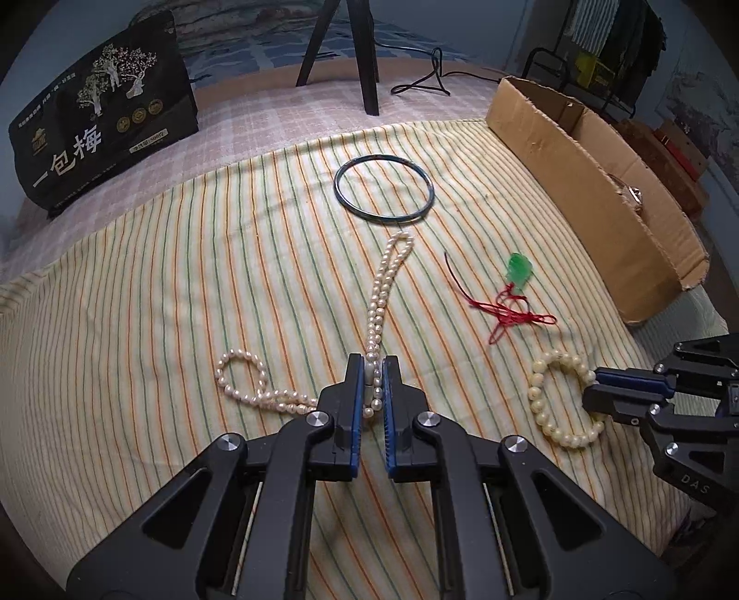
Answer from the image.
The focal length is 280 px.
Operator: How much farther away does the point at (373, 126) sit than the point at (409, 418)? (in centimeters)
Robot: 15.4
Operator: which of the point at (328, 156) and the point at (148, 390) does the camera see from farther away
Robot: point at (328, 156)
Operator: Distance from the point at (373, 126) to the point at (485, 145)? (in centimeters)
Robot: 10.9
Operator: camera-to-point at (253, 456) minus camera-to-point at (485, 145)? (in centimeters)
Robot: -17.0
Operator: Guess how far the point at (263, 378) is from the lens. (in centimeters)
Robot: 12.1
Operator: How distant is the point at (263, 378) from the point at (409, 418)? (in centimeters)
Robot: 7.3
